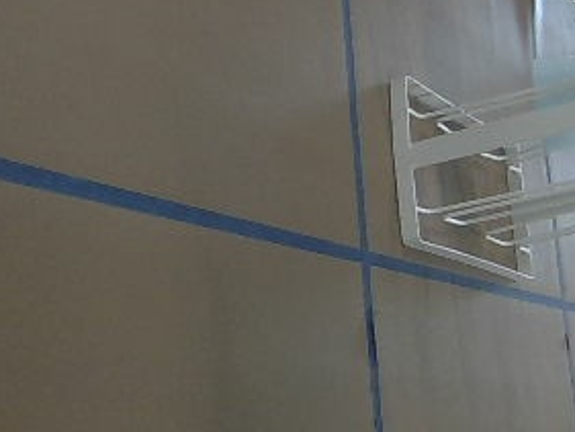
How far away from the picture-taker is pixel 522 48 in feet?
3.343

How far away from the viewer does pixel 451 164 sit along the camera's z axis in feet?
2.625

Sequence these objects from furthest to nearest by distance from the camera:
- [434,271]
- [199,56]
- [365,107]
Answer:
[434,271]
[365,107]
[199,56]

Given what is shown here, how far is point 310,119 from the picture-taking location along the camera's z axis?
24.67 inches

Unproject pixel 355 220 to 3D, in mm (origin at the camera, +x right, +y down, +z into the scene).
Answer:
(46, 3, 652)

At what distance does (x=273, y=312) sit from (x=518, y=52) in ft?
1.846

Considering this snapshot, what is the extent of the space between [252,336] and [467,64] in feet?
1.449

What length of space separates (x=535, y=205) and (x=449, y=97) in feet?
0.439

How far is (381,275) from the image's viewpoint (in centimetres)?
66.8

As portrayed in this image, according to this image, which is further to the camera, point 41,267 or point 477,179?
point 477,179

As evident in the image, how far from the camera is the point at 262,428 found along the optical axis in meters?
0.524

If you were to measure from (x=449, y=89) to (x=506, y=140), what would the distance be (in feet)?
0.545

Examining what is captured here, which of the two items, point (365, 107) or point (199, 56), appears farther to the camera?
point (365, 107)

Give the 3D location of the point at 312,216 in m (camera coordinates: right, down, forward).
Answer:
(0.016, 0.000, 0.607)

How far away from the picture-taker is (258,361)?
1.745ft

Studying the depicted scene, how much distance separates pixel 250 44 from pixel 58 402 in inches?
10.57

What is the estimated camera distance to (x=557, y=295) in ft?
3.165

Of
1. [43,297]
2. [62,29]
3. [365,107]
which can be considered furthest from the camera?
[365,107]

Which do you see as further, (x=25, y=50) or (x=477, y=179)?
(x=477, y=179)

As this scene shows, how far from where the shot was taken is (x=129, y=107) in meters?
0.481

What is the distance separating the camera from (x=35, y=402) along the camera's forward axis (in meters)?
0.396

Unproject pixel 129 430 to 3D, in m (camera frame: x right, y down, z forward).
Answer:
(-0.073, 0.100, 0.439)

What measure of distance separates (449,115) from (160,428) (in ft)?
1.384
